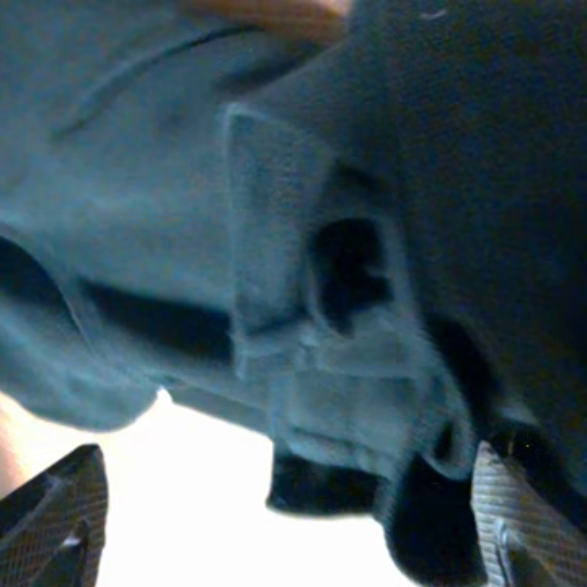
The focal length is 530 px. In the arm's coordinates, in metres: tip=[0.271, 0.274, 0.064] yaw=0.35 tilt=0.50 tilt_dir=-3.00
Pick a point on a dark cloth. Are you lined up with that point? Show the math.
Dark cloth: at (434, 233)
Where the gripper would land: (377, 374)
Gap right in the image ≈ 0.013 m
Gap up in the image ≈ 0.040 m
Image right, in the arm's axes = (cos(yaw), sin(yaw)) = (cos(0.35), sin(0.35)) = (0.939, 0.343)
Image up, in the arm's axes = (-sin(yaw), cos(yaw)) = (-0.343, 0.939)
Move = gap right · image right + gap up · image up = 0.013 · (0.939, 0.343) + 0.040 · (-0.343, 0.939) = (-0.002, 0.042) m
Target = tip + move = (0.271, 0.274) + (-0.002, 0.042) = (0.269, 0.316) m
Distance to move = √((-0.002)² + 0.042²) = 0.042 m
Lined up (within 0.02 m)? 0.042 ≥ 0.02, so no
